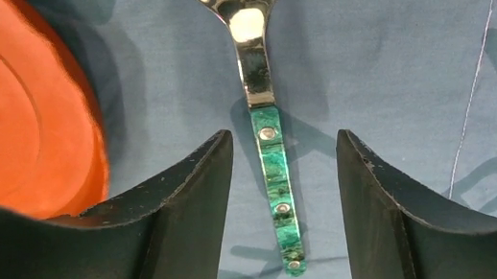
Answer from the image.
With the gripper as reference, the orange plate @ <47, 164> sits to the left.
